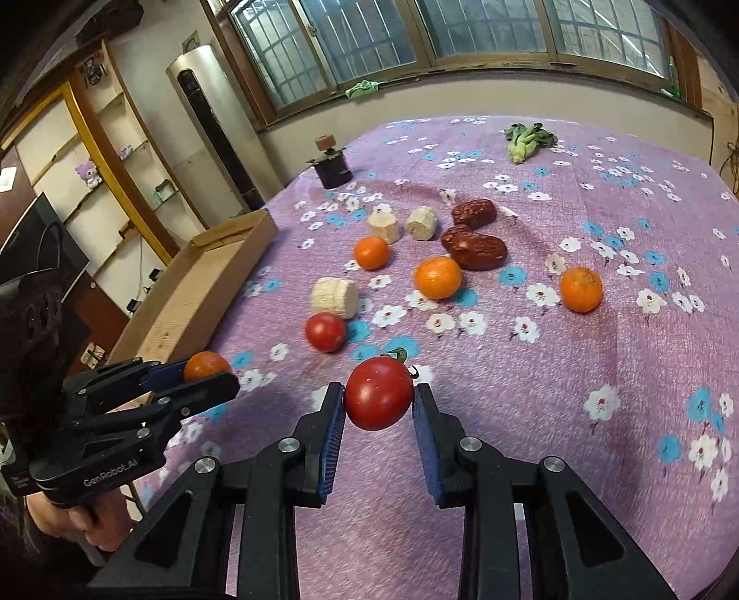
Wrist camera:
Looking through the camera, point (328, 83) is about 127 cm away.
Comparing point (303, 152) and the red tomato located at (379, 393), the more distant object is point (303, 152).
From the look of it, point (164, 208) is 152 cm from the camera.
Comparing point (344, 407) with point (319, 501), the object at greater depth is point (344, 407).
Point (393, 97) lies at roughly 113 cm from the camera.
As the crow flies, the red tomato located at (379, 393) to point (164, 208) is 224 cm.
A string stretched from point (344, 407) to point (319, 501) would measure 5 cm.
From the look of it, point (171, 188) is 147 cm from the camera.
